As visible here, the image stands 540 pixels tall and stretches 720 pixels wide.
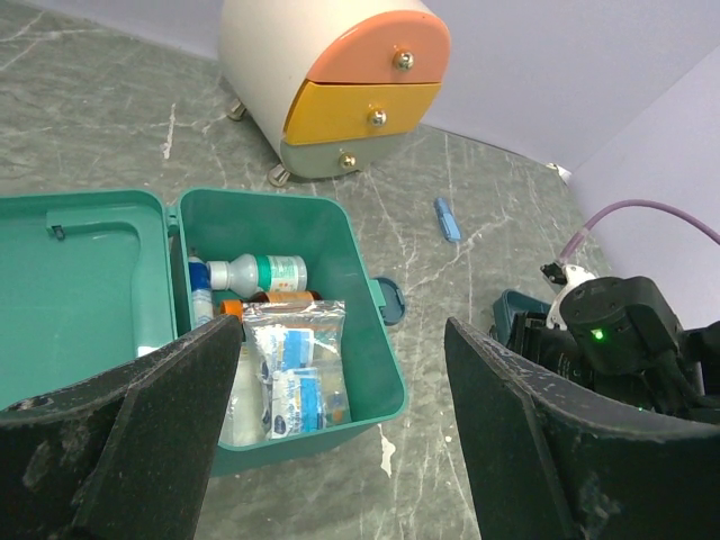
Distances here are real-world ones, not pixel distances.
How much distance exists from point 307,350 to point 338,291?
7.7 centimetres

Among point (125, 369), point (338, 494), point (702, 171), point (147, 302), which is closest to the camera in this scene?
point (125, 369)

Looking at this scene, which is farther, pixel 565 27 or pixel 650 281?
pixel 565 27

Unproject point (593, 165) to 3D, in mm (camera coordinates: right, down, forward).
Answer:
(542, -247, 1008)

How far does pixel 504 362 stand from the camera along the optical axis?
0.101m

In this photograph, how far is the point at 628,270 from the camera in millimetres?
909

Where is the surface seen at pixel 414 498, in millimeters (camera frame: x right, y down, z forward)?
(56, 224, 435)

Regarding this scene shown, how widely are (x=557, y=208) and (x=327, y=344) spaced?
28.02 inches

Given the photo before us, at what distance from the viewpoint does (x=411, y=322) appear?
0.560m

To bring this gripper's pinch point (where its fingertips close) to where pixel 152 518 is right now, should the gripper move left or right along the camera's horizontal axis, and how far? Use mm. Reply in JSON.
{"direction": "left", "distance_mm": 44}

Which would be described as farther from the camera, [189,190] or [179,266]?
[189,190]

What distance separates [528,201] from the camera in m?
0.869

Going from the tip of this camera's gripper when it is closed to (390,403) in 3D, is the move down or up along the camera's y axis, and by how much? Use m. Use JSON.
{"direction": "down", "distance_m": 0.087}

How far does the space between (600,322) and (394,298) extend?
17.2cm

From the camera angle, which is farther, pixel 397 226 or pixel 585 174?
pixel 585 174

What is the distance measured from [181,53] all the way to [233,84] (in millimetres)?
169

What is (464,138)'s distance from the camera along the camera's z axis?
0.894m

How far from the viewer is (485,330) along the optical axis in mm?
613

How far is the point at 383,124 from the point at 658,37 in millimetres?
608

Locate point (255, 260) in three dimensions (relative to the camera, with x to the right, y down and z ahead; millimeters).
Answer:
(-105, -13, 449)

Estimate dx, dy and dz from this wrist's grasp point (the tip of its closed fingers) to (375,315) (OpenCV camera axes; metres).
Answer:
(0.013, 0.018, 0.232)

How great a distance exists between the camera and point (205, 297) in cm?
40.9

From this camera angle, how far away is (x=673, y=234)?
32.90 inches

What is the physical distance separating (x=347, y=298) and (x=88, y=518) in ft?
1.151

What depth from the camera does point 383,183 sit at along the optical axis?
2.262 ft

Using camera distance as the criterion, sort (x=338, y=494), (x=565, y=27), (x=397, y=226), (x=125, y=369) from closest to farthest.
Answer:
1. (x=125, y=369)
2. (x=338, y=494)
3. (x=397, y=226)
4. (x=565, y=27)

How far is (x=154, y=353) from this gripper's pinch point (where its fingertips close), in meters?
0.067
